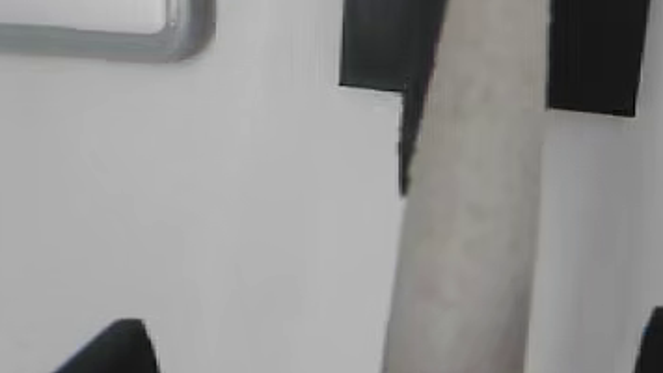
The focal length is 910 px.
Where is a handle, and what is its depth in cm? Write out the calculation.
Position in the image: (459, 248)
Edges: (397, 265), (532, 284)
Size in pixels = sqrt((532 - 397)^2 + (284 - 265)^2) = 136 px
Physical size ≈ 1.7 cm
Depth = focal length * physical size / size in pixels = 910 * 1.7 / 136 = 11.4 cm
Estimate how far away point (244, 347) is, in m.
0.270
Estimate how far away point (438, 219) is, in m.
0.104
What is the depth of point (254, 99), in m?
0.249
